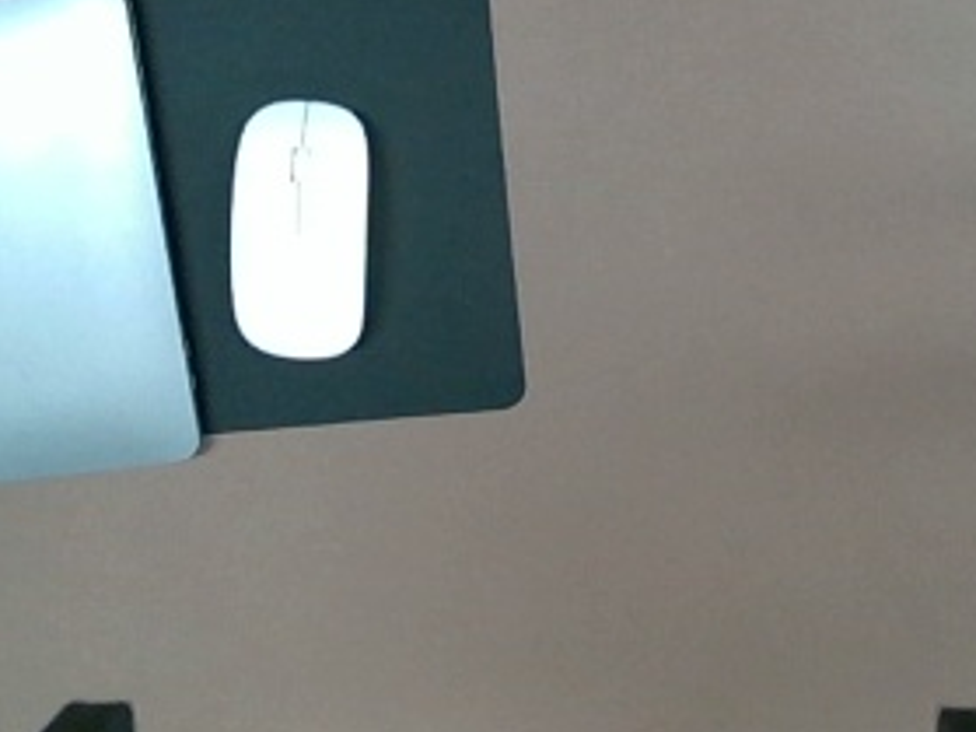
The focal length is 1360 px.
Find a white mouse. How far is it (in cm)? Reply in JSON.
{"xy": [302, 152], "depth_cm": 57.9}
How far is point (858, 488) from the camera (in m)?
0.624
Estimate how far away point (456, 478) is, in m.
0.618
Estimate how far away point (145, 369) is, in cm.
59.8
